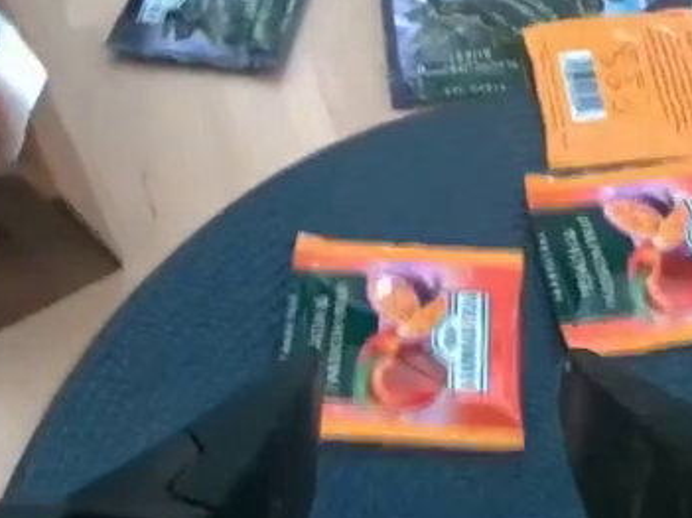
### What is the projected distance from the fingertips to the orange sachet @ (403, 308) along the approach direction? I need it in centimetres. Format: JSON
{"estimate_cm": 9.5}

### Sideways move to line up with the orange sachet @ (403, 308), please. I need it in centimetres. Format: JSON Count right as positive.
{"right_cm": -0.4}

